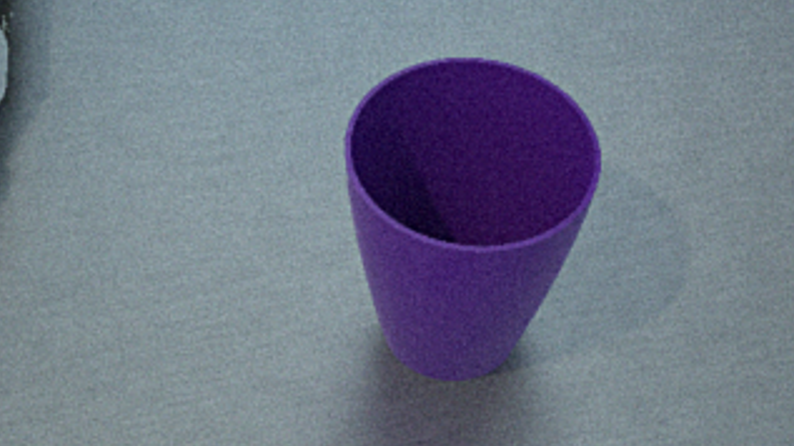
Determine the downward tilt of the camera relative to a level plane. 52 degrees.
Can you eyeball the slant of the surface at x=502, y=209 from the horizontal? 80 degrees.
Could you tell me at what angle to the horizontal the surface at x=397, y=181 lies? 81 degrees.
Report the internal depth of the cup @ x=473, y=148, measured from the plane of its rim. 3.7 in.
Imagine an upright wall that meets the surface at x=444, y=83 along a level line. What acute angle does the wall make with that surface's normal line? 86 degrees.
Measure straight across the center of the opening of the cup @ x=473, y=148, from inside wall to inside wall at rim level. 3.1 in.
